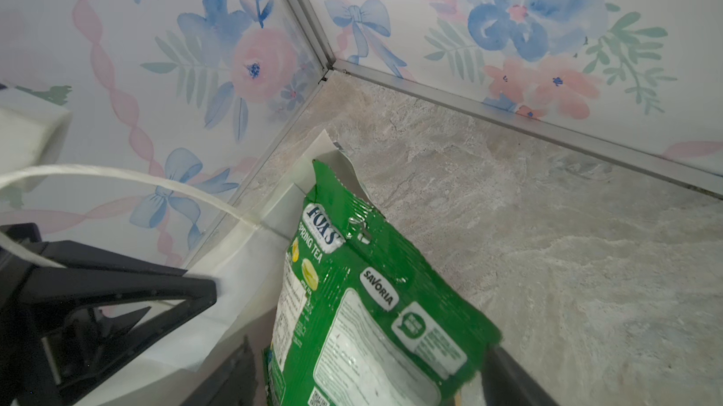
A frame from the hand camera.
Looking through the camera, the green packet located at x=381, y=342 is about 0.129 m away.
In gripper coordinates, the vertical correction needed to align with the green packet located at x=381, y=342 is 0.025 m down.
